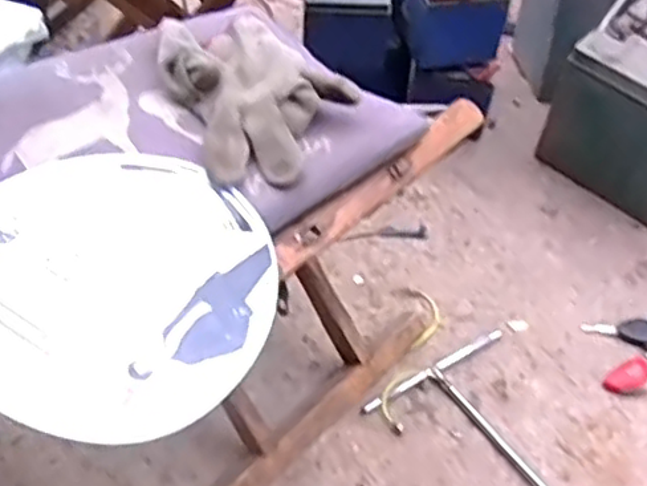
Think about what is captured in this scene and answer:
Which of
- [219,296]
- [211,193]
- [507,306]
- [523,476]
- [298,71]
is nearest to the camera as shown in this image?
[219,296]

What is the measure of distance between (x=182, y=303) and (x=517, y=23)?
0.89 metres

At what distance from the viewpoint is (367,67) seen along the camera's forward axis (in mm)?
948

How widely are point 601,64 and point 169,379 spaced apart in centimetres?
64.5

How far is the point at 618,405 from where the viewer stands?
810 millimetres

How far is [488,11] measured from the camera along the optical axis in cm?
93.4

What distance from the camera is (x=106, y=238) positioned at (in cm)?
50.1

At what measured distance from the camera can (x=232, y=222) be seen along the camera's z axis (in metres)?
0.51

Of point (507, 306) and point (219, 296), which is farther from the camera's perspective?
point (507, 306)

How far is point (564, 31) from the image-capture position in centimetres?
101.7

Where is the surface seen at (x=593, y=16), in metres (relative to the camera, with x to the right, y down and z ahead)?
(0.332, -0.279, 0.992)

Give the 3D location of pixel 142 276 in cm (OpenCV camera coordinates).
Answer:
(-11.0, 2.1, 48.0)

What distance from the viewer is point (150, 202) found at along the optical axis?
0.52m

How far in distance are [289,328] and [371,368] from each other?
0.10 meters

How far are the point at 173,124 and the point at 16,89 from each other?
11.7 cm

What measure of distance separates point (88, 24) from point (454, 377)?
0.73 metres

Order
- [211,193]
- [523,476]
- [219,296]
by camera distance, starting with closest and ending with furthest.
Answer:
[219,296]
[211,193]
[523,476]

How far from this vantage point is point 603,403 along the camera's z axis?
2.663ft

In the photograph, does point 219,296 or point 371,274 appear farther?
point 371,274

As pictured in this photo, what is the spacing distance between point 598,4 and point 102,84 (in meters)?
0.66

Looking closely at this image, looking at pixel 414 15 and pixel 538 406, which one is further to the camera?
pixel 414 15

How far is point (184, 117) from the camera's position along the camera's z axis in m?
0.58

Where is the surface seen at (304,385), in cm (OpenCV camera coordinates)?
(-1.9, 14.3, 79.5)
